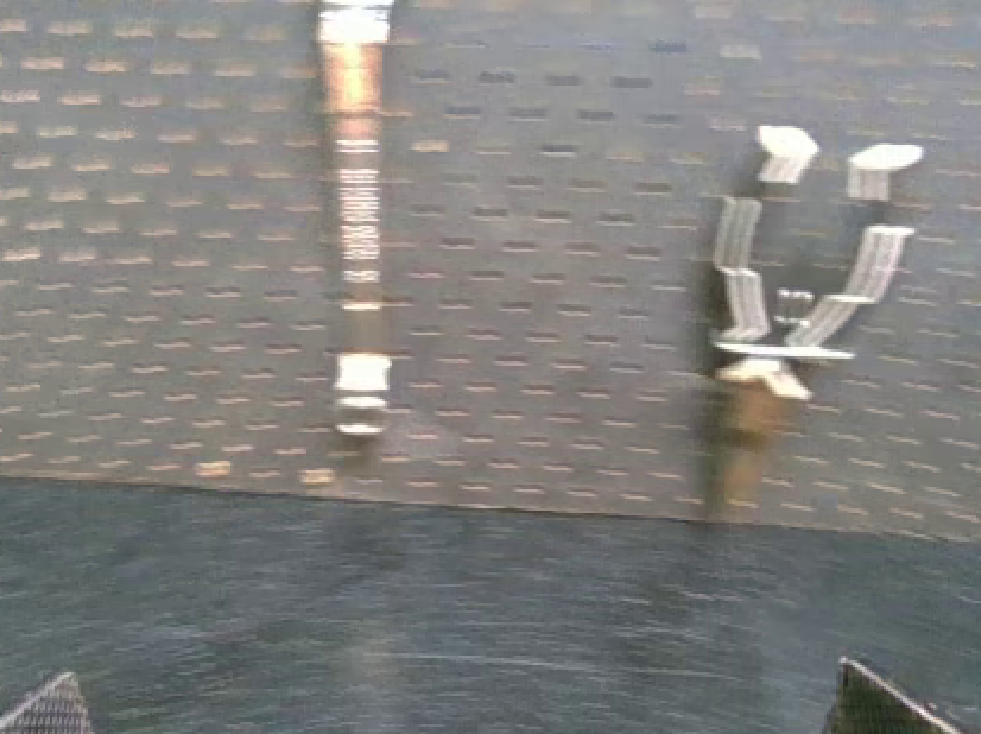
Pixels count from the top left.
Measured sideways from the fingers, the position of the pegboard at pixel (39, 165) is 19 cm left.
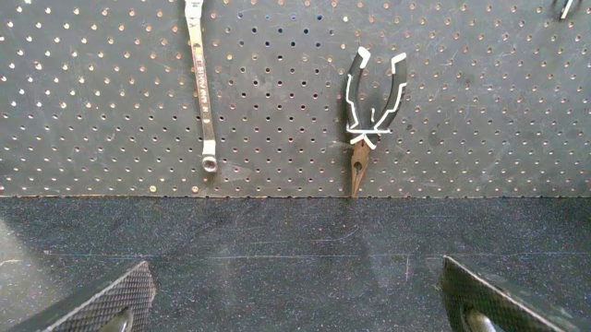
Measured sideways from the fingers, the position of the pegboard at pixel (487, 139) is 22 cm right.
